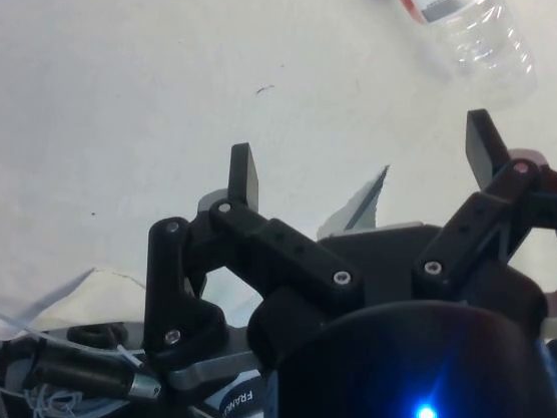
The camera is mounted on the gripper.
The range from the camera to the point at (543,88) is 54cm.
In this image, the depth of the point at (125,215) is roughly 59cm.
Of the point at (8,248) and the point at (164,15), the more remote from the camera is the point at (8,248).
